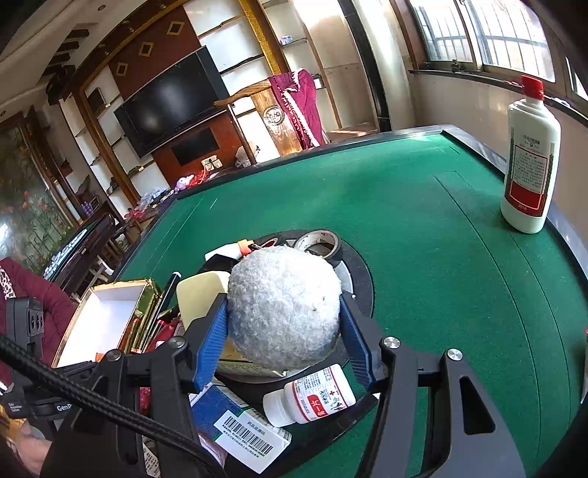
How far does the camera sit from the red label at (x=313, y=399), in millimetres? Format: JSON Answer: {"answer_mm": 115}
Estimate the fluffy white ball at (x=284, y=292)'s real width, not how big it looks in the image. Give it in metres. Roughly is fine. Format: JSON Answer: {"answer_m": 0.05}
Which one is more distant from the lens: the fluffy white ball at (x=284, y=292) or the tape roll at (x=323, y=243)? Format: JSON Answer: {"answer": "tape roll"}
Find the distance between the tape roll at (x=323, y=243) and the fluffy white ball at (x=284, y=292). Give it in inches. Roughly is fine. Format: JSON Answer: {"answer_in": 7}
